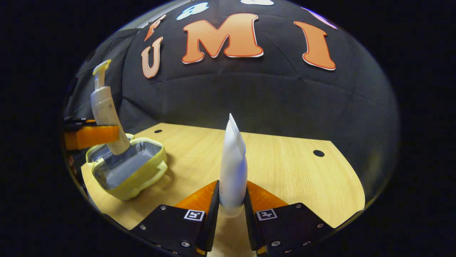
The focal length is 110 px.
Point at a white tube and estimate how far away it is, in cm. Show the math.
Pixel: (233, 169)
Endpoints: (221, 165), (247, 166)
Apparent size = sqrt((247 - 221)^2 + (166 - 165)^2) = 26 px
True size ≈ 2.2 cm
Distance from the camera = focal length * true size / apparent size = 110 * 2.2 / 26 = 9.3 cm
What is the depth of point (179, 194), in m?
0.234
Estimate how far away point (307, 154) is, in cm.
36.9
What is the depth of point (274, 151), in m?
0.416
